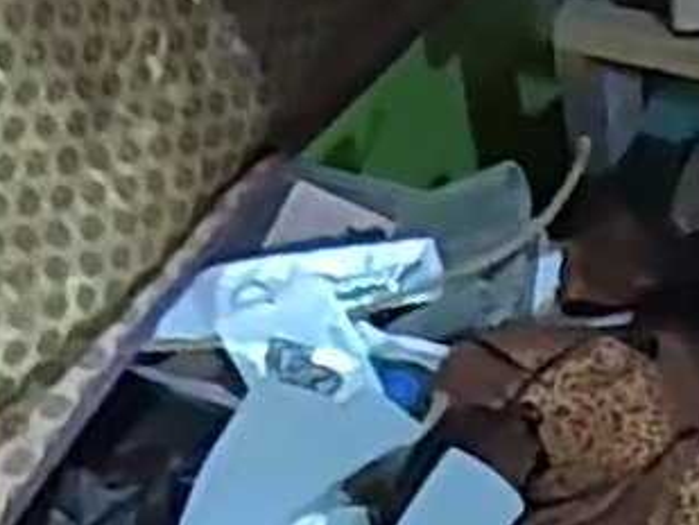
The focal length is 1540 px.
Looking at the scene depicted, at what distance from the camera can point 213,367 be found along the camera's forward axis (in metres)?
0.95

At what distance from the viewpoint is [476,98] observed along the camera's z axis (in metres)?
1.51

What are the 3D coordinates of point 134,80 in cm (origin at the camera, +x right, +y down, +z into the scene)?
(-12.1, -10.5, 92.4)

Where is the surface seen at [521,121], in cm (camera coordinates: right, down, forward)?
(17.2, -14.2, 154.1)

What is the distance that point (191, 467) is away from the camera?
85.0cm

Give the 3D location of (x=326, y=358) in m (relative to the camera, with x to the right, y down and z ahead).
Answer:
(-0.012, 0.056, 0.908)

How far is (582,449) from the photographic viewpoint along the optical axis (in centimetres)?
82.2

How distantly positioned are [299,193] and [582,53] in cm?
21.5

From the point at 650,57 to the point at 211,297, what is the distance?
1.138 feet

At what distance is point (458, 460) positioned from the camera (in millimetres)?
806

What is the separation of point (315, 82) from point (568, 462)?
40.7cm

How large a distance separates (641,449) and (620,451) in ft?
0.04

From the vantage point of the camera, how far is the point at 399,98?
4.323 feet

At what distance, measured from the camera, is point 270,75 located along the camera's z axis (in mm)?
1026

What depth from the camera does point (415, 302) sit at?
3.064ft

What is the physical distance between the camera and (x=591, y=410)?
832mm
